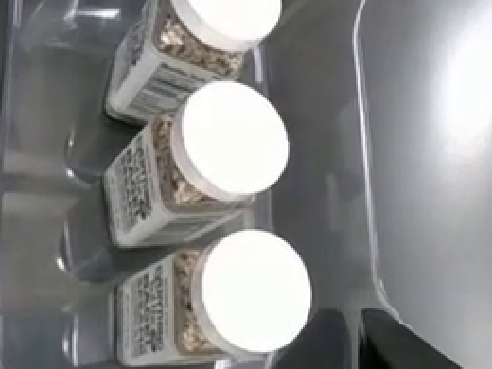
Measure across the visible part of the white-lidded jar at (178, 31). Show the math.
True span ≈ 5.0 cm
Endpoints: (144, 6), (239, 75)
Apparent span = √((239 - 144)² + (75 - 6)²) = 117 px
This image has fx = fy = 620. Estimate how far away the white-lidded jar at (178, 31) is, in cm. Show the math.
Distance = focal length × true span / apparent span = 620 × 5.0 / 117 = 26.5 cm
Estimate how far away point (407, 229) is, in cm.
43.3
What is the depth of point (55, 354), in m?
0.287
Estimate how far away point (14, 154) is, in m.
0.299
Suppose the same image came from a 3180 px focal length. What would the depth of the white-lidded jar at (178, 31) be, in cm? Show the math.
Distance = focal length × true span / apparent span = 3180 × 5.0 / 117 = 135.9 cm
